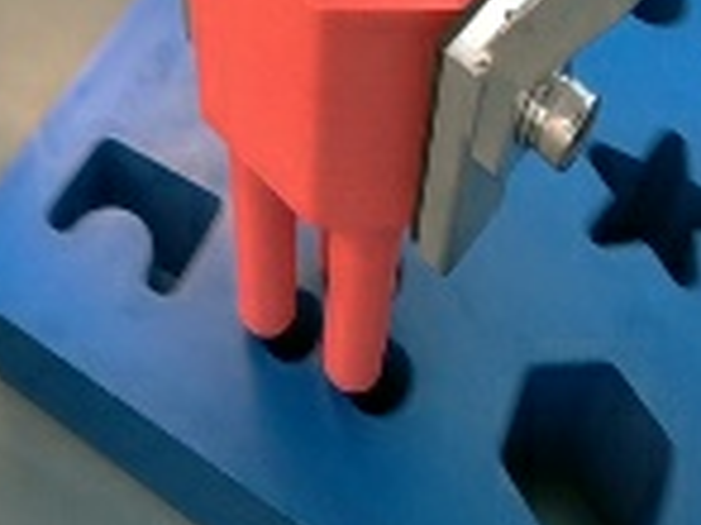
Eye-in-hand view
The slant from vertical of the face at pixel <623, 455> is 1°.
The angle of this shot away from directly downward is 36°.
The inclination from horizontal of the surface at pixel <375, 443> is 0°.
